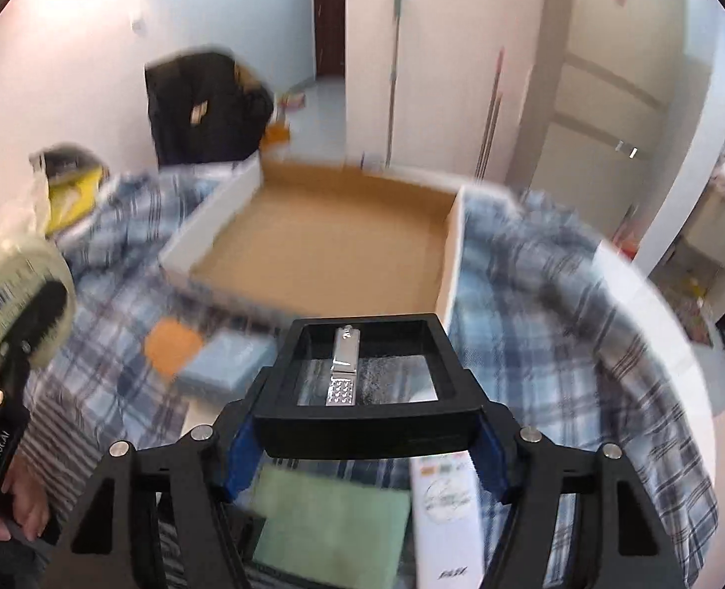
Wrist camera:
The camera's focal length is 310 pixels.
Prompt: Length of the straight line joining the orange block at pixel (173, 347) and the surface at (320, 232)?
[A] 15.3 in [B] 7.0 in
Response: B

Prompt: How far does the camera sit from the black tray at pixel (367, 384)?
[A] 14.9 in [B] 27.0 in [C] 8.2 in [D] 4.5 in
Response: C

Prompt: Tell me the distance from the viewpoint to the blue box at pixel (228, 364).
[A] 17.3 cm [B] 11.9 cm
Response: A

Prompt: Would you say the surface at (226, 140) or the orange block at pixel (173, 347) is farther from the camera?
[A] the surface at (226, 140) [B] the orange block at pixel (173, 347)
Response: A

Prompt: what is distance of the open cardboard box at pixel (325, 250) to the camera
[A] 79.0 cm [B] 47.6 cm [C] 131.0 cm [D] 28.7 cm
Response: D

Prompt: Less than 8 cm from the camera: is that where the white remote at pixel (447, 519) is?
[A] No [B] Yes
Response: A

